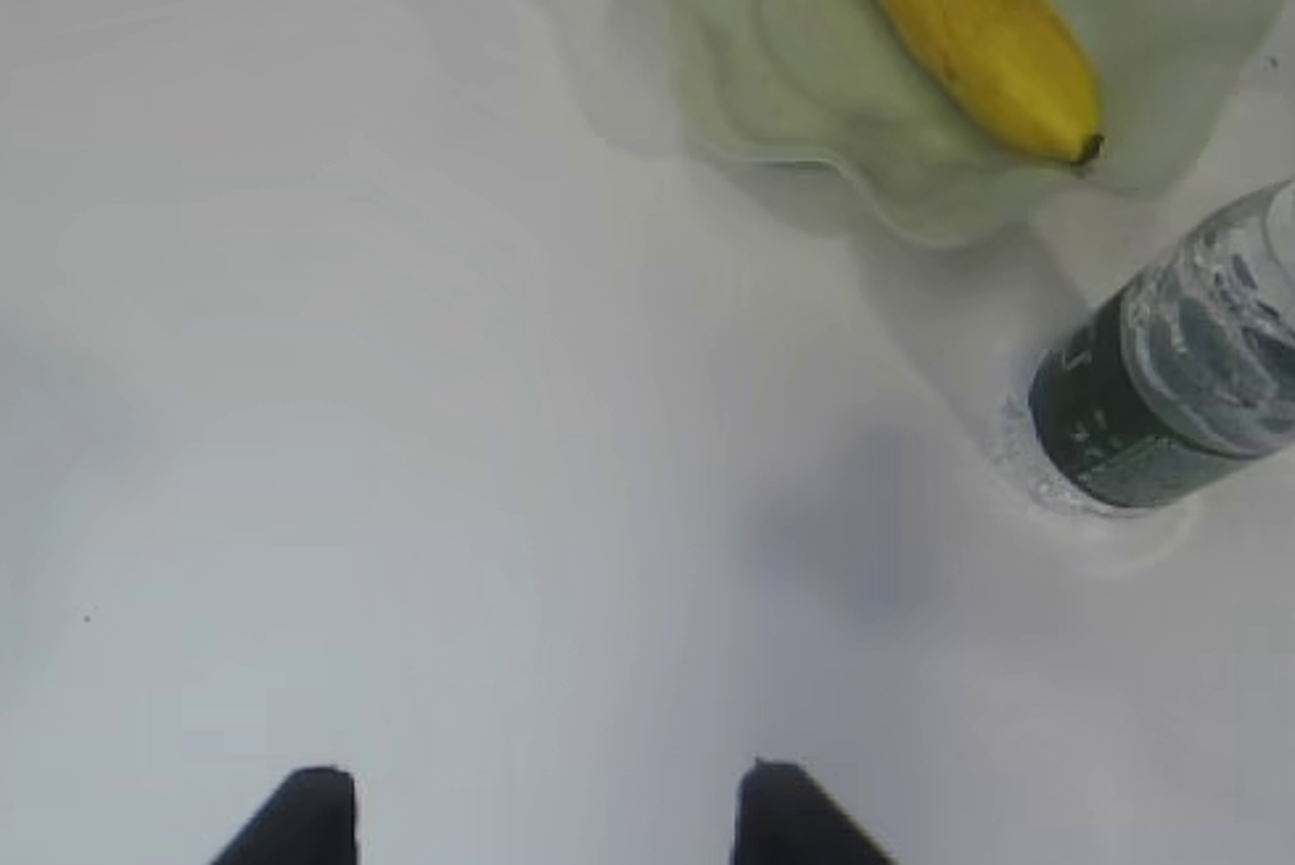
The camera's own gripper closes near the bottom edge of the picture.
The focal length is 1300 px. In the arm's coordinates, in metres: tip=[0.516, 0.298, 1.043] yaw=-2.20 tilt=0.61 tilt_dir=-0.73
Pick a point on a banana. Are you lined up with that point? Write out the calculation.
Banana: pixel (971, 35)
Where the gripper would land, going straight down: (463, 840)
Offset right in the image ≈ 0.154 m
Offset up in the image ≈ 0.251 m
Image right, in the arm's axes = (cos(yaw), sin(yaw)) = (cos(-2.20), sin(-2.20)) = (-0.589, -0.808)
Image up, in the arm's axes = (-sin(yaw), cos(yaw)) = (0.808, -0.589)
Move = offset right × image right + offset up × image up = 0.154 × (-0.589, -0.808) + 0.251 × (0.808, -0.589) = (0.112, -0.272) m
Goal = tip + move = (0.516, 0.298) + (0.112, -0.272) = (0.628, 0.026) m
Distance to move = √(0.112² + (-0.272)²) = 0.294 m
Lined up (within 0.02 m)? 0.294 ≥ 0.02, so no
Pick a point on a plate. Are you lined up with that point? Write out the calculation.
Plate: pixel (733, 62)
Where the gripper would land, going straight down: (463, 840)
Offset right in the image ≈ 0.087 m
Offset up in the image ≈ 0.261 m
Image right, in the arm's axes = (cos(yaw), sin(yaw)) = (cos(-2.20), sin(-2.20)) = (-0.589, -0.808)
Image up, in the arm's axes = (-sin(yaw), cos(yaw)) = (0.808, -0.589)
Move = offset right × image right + offset up × image up = 0.087 × (-0.589, -0.808) + 0.261 × (0.808, -0.589) = (0.160, -0.224) m
Goal = tip + move = (0.516, 0.298) + (0.160, -0.224) = (0.676, 0.074) m
Distance to move = √(0.160² + (-0.224)²) = 0.275 m
Lined up (within 0.02 m)? 0.275 ≥ 0.02, so no
